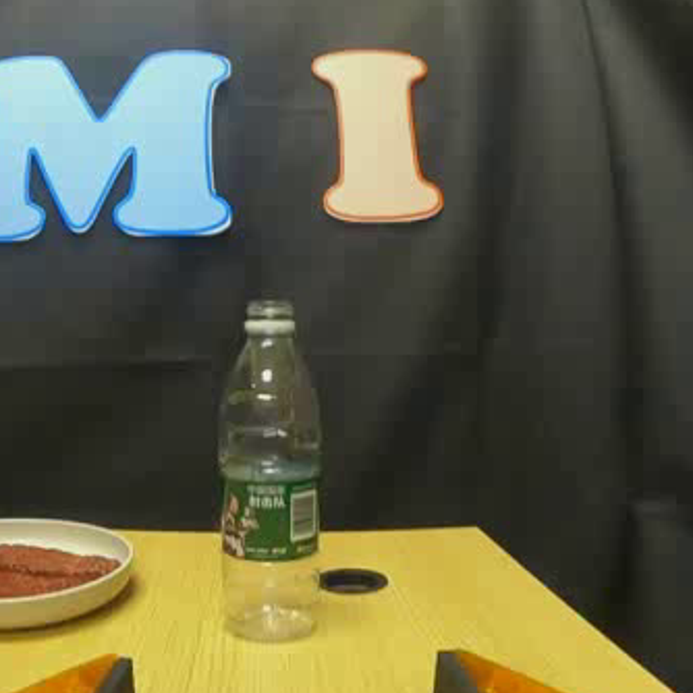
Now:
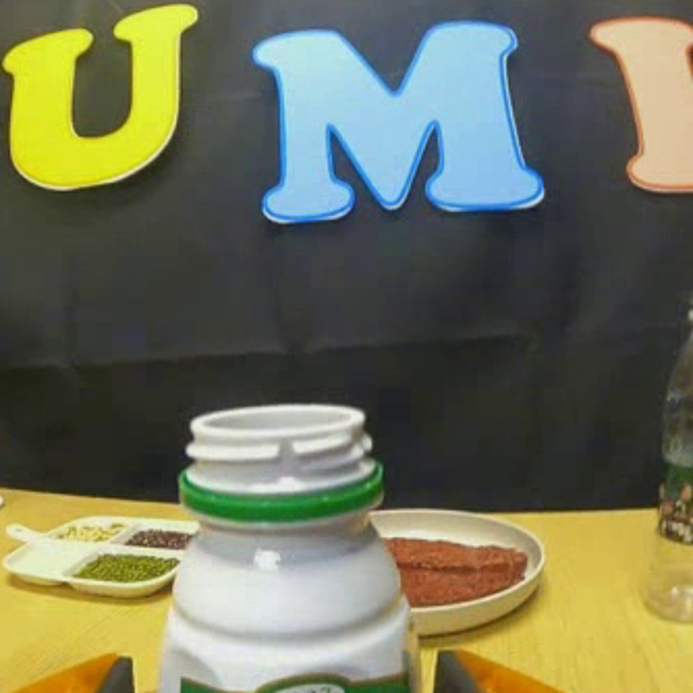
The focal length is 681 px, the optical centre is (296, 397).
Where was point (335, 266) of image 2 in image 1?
[21, 286]
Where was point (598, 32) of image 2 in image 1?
[321, 63]
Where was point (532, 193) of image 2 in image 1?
[218, 221]
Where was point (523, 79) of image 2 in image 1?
[232, 108]
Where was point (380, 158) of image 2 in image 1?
[74, 182]
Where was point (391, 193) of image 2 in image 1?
[80, 217]
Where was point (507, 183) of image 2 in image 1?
[194, 210]
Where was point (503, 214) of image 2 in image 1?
[188, 240]
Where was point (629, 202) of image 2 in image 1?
[324, 231]
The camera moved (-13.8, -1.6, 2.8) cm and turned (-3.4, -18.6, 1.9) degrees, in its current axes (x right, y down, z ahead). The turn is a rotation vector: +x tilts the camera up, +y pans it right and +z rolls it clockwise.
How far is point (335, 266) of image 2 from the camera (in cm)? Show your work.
Match in image 1: (21, 286)
Lens distortion: too large to triangulate
Depth by eye ≈ 85.4 cm
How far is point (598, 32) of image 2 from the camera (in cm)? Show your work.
Match in image 1: (321, 63)
Lens distortion: too large to triangulate
Depth by eye ≈ 73.5 cm
